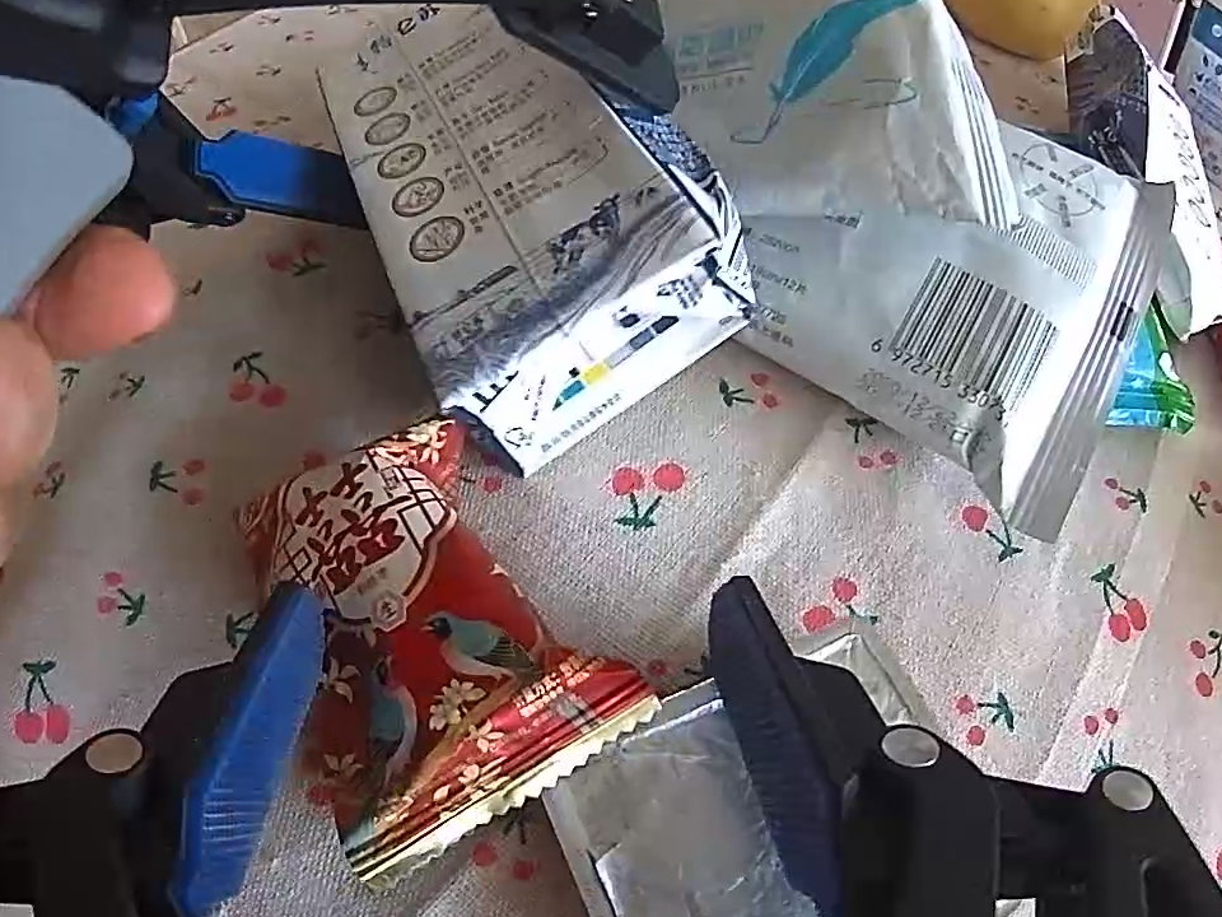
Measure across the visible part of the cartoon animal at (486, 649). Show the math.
Real span ≈ 1.5 cm
Edges: (439, 640), (539, 661)
Span in the image = √((539 − 439)² + (661 − 640)²) = 102 px
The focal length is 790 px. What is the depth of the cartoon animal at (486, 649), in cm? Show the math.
Distance from the camera = focal length × real span ÷ span in the image = 790 × 1.5 ÷ 102 = 11.6 cm
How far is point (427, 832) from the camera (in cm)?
9.6
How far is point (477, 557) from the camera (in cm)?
12.3
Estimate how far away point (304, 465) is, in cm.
16.0
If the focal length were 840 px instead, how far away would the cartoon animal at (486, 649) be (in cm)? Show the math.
Distance from the camera = focal length × real span ÷ span in the image = 840 × 1.5 ÷ 102 = 12.4 cm
